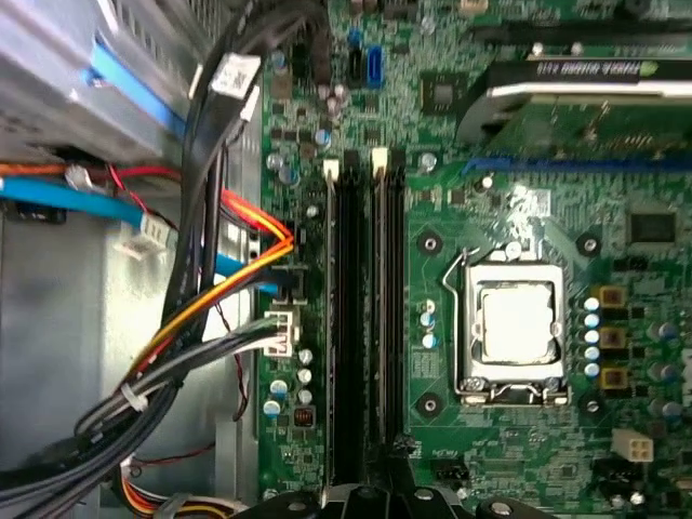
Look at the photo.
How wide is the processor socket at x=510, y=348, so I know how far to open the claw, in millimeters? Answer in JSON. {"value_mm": 46}
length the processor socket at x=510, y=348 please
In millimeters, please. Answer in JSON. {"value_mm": 66}
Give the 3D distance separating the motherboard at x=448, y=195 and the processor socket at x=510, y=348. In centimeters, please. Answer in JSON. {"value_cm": 7.6}
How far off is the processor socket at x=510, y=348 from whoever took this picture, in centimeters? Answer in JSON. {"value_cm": 19.3}
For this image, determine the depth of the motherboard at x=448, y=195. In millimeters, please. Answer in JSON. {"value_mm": 201}
